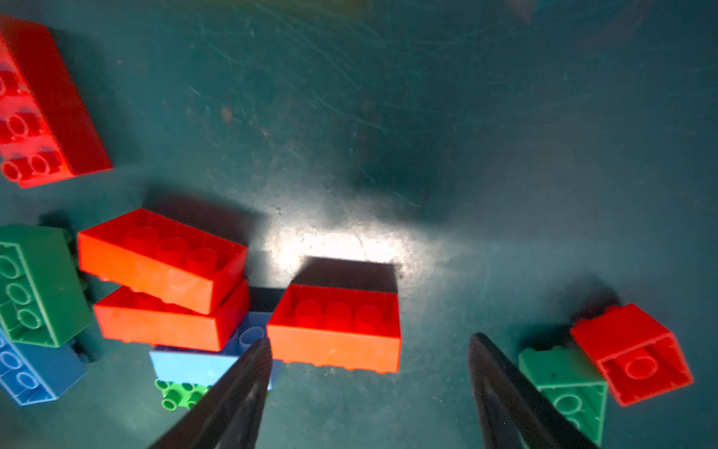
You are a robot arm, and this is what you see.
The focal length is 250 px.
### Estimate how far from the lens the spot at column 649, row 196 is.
11.7 cm

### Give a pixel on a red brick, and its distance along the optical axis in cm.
column 334, row 334, 11.3 cm

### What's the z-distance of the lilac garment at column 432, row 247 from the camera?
I can't tell, because I don't see any lilac garment.

